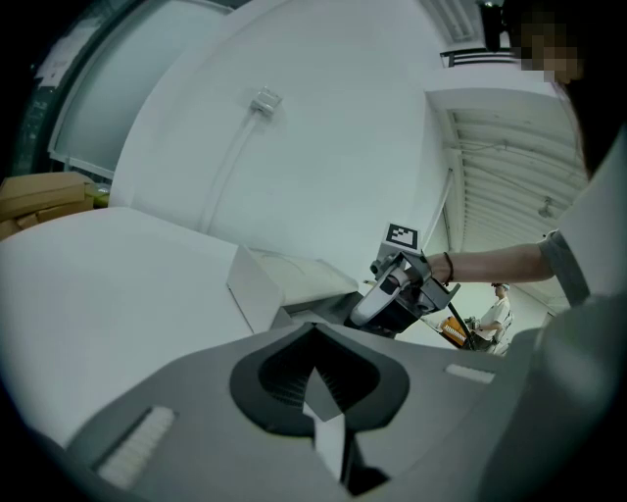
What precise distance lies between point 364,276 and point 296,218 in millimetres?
767

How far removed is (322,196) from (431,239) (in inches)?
102.65

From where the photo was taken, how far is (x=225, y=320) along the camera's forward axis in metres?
0.178

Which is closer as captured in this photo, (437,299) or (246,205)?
(437,299)

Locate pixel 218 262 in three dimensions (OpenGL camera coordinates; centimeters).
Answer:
(-21.8, -2.5, -30.2)

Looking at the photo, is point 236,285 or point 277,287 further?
point 236,285

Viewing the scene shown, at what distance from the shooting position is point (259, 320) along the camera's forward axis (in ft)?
0.574

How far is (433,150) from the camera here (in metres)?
1.027

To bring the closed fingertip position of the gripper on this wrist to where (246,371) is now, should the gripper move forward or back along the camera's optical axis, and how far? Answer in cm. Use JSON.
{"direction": "back", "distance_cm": 6.3}

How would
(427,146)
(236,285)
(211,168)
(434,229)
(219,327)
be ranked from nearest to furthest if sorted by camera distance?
1. (219,327)
2. (236,285)
3. (211,168)
4. (427,146)
5. (434,229)

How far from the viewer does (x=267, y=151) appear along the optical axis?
1.500 ft

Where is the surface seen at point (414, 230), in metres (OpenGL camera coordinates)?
(0.175, 0.036, -0.228)

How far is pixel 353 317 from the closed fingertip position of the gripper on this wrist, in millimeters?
78

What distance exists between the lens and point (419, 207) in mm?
1214

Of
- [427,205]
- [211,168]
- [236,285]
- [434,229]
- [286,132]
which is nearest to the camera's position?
[236,285]

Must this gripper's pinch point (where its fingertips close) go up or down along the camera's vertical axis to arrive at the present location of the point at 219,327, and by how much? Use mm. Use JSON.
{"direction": "down", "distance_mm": 48}

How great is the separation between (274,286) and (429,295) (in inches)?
8.31

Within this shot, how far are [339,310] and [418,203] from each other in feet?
4.554

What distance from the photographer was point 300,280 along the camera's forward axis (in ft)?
0.781

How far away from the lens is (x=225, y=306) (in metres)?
0.200

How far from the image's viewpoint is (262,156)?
45.6cm

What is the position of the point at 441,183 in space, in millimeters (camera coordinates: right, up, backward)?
(1546, 828, -1380)

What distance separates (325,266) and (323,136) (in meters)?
0.542

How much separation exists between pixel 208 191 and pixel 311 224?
43.5cm

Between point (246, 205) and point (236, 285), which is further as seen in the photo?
point (246, 205)

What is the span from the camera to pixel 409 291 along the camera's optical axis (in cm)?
20.4

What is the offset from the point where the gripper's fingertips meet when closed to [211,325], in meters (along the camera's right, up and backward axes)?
(-0.144, -0.043, -0.048)
